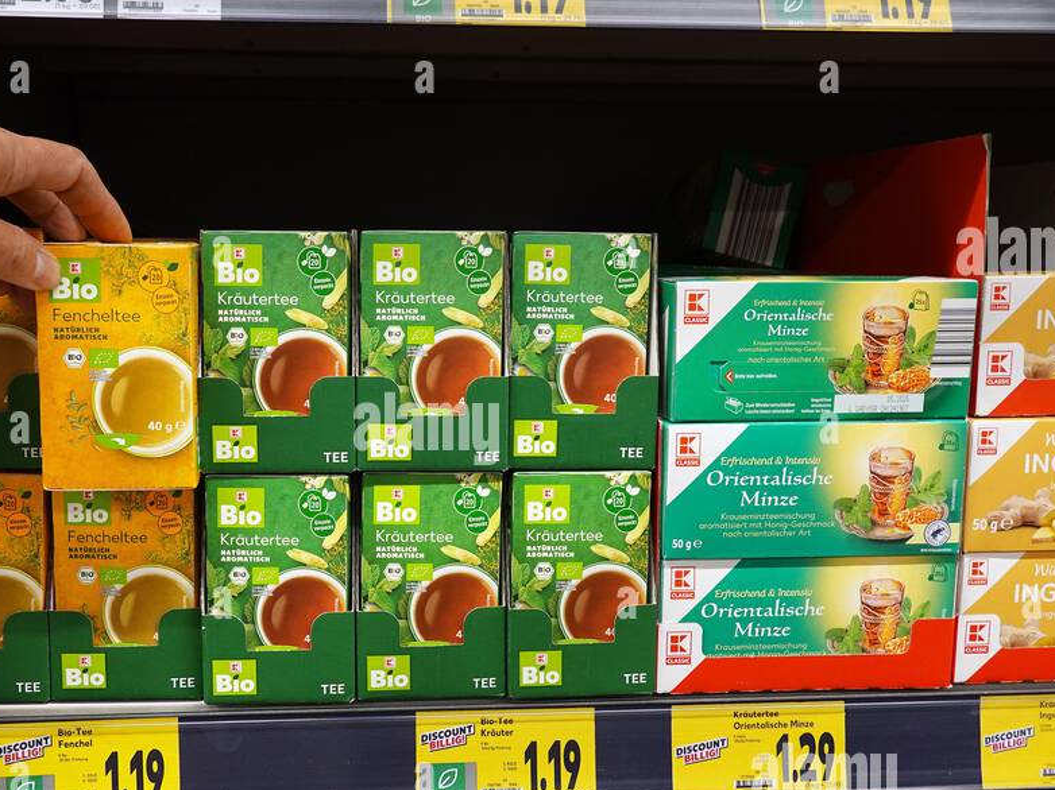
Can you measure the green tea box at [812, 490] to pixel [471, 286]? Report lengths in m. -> About 0.187 metres
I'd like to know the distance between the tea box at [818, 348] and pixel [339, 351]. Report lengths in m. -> About 0.221 metres
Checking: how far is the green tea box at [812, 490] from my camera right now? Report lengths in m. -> About 0.679 metres
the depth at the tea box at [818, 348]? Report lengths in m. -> About 0.670 metres
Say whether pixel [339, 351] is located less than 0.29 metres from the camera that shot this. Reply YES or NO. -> NO
